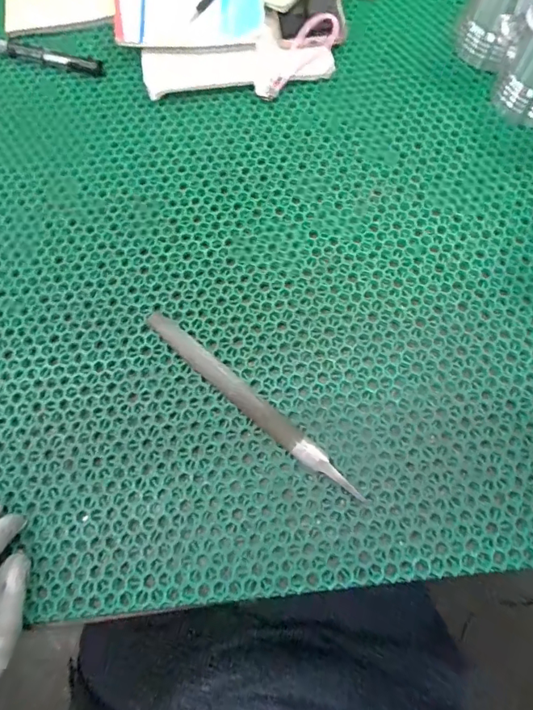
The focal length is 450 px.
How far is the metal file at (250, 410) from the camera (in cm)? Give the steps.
Endpoints: (148, 316), (363, 502)
True span ≈ 24.3 cm
Apparent span = √((363 − 148)² + (502 − 316)²) = 284 px
Distance from the camera = focal length × true span / apparent span = 450 × 24.3 / 284 = 38.5 cm
